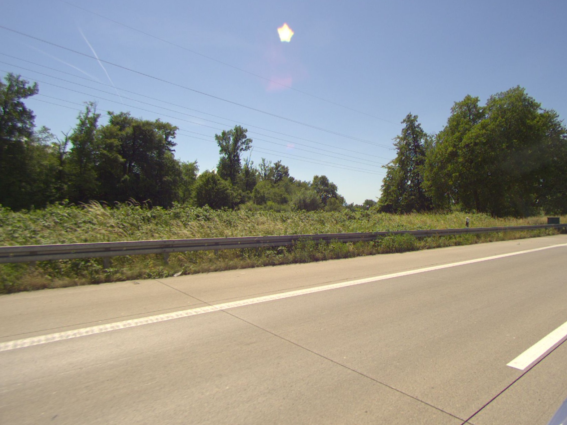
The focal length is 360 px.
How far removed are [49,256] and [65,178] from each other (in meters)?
77.3

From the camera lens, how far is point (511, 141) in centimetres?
3068

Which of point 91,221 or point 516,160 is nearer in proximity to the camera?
point 91,221

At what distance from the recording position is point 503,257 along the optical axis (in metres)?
11.3

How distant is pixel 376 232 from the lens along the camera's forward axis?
45.3 ft

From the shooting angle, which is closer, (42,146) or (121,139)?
(42,146)

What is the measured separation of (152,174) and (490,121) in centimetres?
6796

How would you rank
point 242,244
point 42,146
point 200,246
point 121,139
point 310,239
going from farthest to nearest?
point 121,139 → point 42,146 → point 310,239 → point 242,244 → point 200,246

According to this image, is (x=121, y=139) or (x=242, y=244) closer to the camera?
(x=242, y=244)

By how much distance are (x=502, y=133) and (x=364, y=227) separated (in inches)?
989

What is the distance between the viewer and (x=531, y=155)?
30261 millimetres

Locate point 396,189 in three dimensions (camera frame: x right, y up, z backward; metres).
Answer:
(15.34, 3.01, -47.75)

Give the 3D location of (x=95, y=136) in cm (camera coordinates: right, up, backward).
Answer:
(-4041, 1576, -7904)

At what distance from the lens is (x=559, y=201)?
166ft

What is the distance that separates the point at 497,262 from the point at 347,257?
4.38 meters

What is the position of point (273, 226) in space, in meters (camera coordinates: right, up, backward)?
(-0.35, -0.50, -13.45)

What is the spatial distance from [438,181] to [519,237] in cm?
1594

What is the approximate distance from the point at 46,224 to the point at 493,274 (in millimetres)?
11275

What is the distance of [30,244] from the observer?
722 cm

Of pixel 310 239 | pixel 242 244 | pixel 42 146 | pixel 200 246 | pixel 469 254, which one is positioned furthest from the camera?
pixel 42 146

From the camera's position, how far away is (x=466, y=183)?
3360 cm

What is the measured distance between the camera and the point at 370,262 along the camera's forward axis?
10.2 meters

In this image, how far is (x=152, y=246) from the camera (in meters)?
8.65
